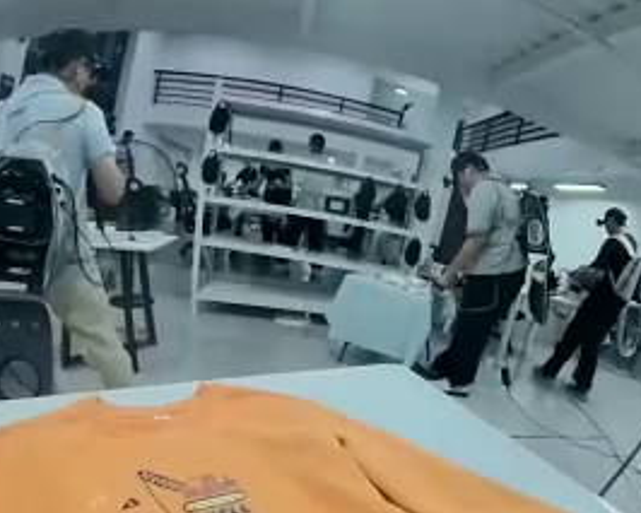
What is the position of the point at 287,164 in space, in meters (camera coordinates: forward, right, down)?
(3.482, -0.300, -0.836)

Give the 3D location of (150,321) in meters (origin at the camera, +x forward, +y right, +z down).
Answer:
(2.402, -1.151, 0.386)

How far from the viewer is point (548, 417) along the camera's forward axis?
2061mm

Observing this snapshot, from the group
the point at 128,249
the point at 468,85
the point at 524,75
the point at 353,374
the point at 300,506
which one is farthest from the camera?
the point at 468,85

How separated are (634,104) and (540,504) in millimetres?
4198

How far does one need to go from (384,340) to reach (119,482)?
2.134 metres

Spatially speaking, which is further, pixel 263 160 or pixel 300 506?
pixel 263 160

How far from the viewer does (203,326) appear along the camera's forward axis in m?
2.928

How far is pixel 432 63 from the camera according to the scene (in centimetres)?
374.8

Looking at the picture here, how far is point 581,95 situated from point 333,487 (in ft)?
14.249

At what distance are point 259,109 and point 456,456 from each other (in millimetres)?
3322

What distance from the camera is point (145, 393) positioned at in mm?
455

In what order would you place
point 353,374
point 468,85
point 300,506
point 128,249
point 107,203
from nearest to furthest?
point 300,506, point 353,374, point 107,203, point 128,249, point 468,85

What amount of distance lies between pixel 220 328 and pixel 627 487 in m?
3.074

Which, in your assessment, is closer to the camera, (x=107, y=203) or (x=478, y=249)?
(x=107, y=203)

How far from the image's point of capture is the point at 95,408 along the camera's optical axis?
0.378 m

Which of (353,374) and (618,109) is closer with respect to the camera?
(353,374)

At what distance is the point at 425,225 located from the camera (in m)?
3.316

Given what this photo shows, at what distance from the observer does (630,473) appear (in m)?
1.401

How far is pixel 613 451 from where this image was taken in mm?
1662

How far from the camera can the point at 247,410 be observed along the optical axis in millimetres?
416

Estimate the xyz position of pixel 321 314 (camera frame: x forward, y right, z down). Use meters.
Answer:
(3.576, 0.005, 0.557)

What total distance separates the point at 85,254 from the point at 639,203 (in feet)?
20.505
